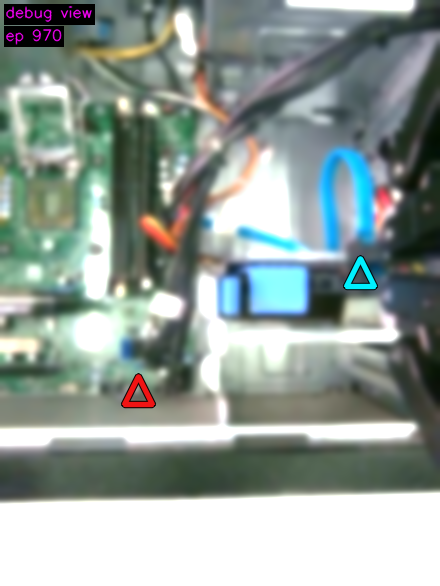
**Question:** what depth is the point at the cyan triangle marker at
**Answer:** 153 mm

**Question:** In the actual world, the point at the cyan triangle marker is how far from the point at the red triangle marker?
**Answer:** 210 mm

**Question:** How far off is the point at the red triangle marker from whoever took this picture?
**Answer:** 296 mm

